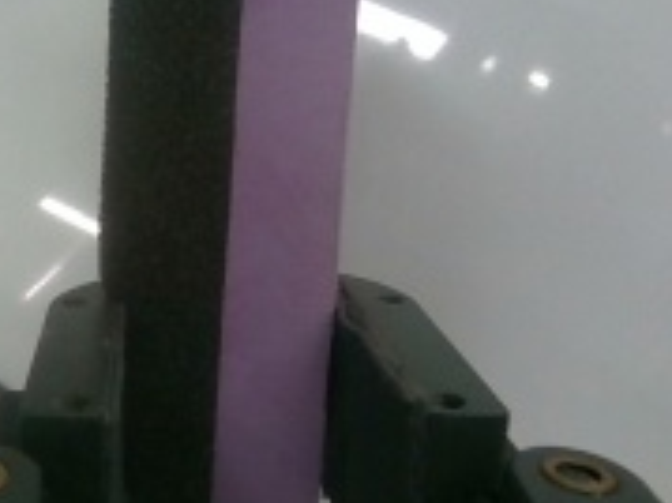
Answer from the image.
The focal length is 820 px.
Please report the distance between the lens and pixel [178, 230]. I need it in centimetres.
Pixel [178, 230] sits about 8.9 cm away.
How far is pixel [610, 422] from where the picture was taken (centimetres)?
Approximately 16.7 cm.
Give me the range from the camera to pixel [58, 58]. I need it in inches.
About 7.4 in.
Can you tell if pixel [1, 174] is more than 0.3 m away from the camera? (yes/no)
No
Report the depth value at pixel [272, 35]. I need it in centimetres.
8.6 cm, roughly.
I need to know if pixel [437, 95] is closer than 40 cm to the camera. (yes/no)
Yes
